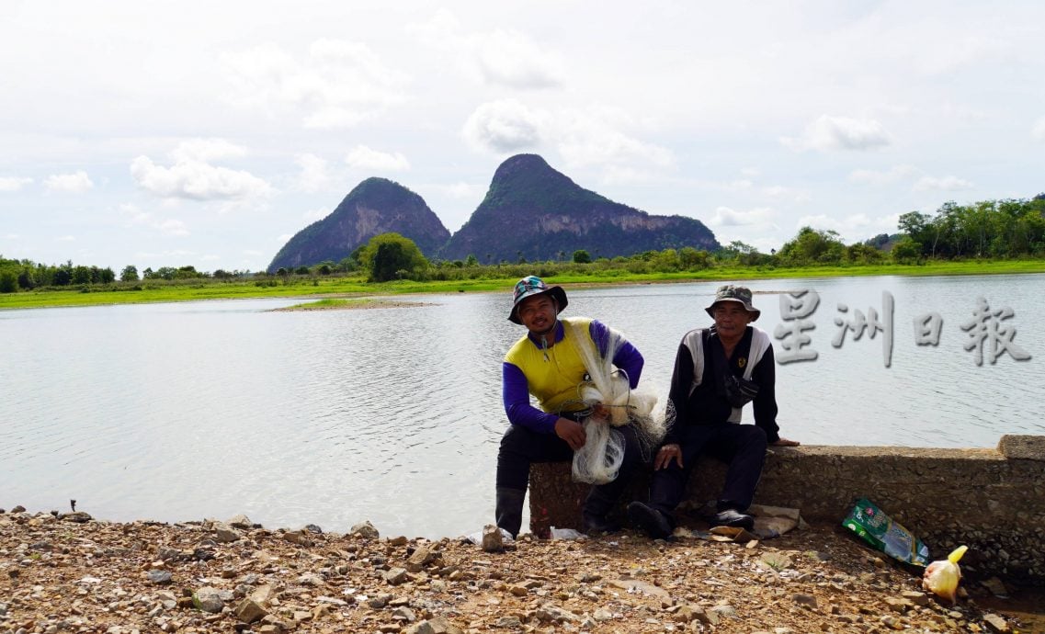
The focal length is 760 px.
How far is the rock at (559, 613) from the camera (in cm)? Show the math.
Endpoints: (534, 615), (579, 617)
Actual size: about 22.4 cm
Apparent size = sqrt((579 - 534)^2 + (617 - 615)^2) = 45 px
Distance from the camera = focal length * actual size / apparent size = 760 * 22.4 / 45 = 378.3 cm
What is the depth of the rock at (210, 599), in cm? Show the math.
Endpoints: (192, 600), (223, 600)
Actual size: about 16.4 cm
Apparent size = 223 - 192 = 31 px
Distance from the camera = focal length * actual size / apparent size = 760 * 16.4 / 31 = 402.1 cm
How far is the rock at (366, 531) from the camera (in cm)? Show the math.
Endpoints: (349, 531), (379, 535)
Actual size: about 25.1 cm
Apparent size = sqrt((379 - 349)^2 + (535 - 531)^2) = 30 px
Distance from the camera = focal length * actual size / apparent size = 760 * 25.1 / 30 = 635.9 cm
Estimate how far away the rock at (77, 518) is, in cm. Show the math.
Endpoints: (59, 515), (93, 519)
Actual size: about 32.6 cm
Apparent size = sqrt((93 - 59)^2 + (519 - 515)^2) = 34 px
Distance from the camera = focal length * actual size / apparent size = 760 * 32.6 / 34 = 728.7 cm
